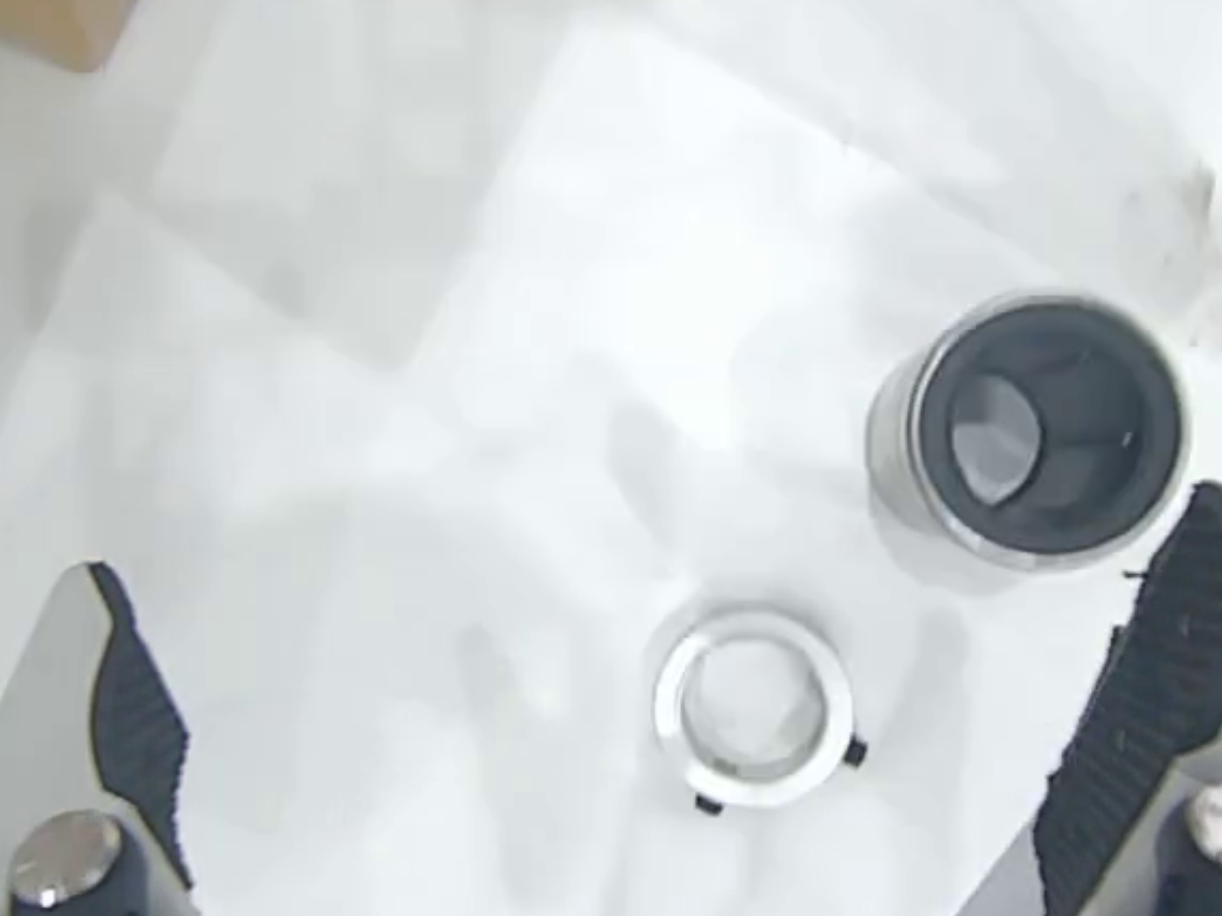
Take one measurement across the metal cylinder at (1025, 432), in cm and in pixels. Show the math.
True span ≈ 5.0 cm
Opposite edges: (1025, 296), (1025, 570)
Apparent span = 570 - 296 = 274 px
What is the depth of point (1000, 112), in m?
0.25
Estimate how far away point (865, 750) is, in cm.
26.0
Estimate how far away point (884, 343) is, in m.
0.26
